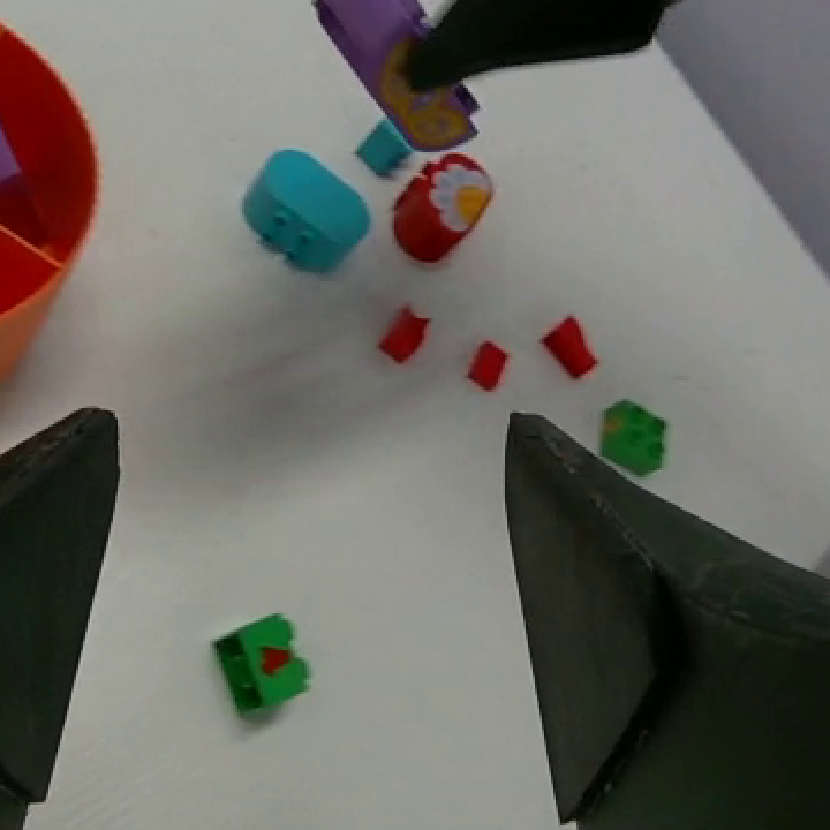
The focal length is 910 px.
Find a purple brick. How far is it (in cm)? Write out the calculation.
Position in the image: (370, 17)
Endpoints: (357, 74), (428, 26)
Apparent span = sqrt((428 - 357)^2 + (74 - 26)^2) = 86 px
Actual span: about 2.2 cm
Distance from the camera = focal length * actual span / apparent span = 910 * 2.2 / 86 = 23.3 cm
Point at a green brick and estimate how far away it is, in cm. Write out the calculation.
Position in the image: (630, 443)
Endpoints: (602, 439), (665, 439)
Apparent span = 665 - 602 = 63 px
Actual span: about 3.6 cm
Distance from the camera = focal length * actual span / apparent span = 910 * 3.6 / 63 = 52.0 cm
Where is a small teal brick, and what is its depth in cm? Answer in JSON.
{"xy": [374, 151], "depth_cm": 52.7}
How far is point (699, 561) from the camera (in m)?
0.084
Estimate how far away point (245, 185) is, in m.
0.486
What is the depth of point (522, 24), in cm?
23.6
